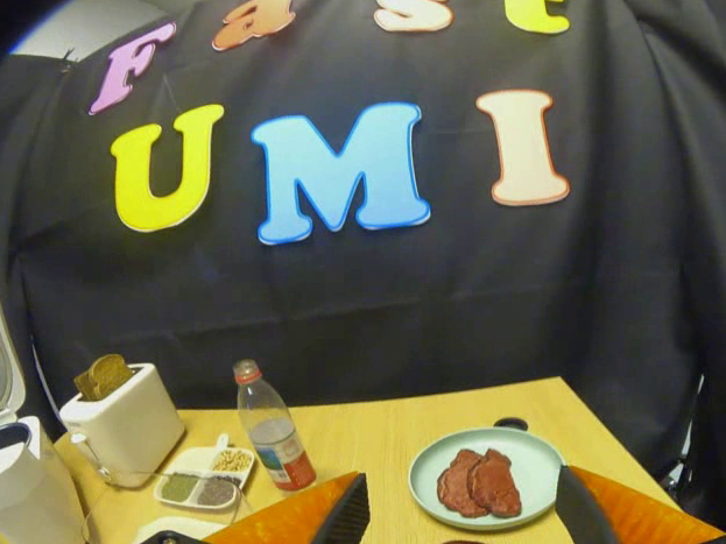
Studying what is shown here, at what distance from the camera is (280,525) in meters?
0.091

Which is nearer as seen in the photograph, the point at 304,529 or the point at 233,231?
the point at 304,529

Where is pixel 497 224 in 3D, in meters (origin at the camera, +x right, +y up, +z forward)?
(0.257, 0.111, 0.701)

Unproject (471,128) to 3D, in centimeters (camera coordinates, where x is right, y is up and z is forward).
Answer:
(20.1, 33.9, 70.0)

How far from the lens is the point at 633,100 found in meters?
0.609

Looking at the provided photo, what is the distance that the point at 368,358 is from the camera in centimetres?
73.9

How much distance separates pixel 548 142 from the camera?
68.3 centimetres

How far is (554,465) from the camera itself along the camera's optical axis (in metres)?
0.352

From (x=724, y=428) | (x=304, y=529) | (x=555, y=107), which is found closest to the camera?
(x=304, y=529)

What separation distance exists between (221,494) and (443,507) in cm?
31.3

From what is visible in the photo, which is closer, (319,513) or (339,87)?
(319,513)

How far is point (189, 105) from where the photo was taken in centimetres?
75.8

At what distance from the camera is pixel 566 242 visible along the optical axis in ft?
2.217

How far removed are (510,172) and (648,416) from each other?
692 mm

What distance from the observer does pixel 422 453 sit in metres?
0.440

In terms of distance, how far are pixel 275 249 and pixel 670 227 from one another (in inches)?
32.36

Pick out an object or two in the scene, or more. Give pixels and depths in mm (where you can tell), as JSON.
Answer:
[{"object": "pale green plate", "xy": [540, 463], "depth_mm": 367}, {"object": "open rice cooker", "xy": [14, 487]}, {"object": "white toaster-like box", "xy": [122, 431]}, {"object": "plastic bottle", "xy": [274, 440], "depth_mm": 386}]

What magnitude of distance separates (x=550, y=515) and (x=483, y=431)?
17.7 centimetres
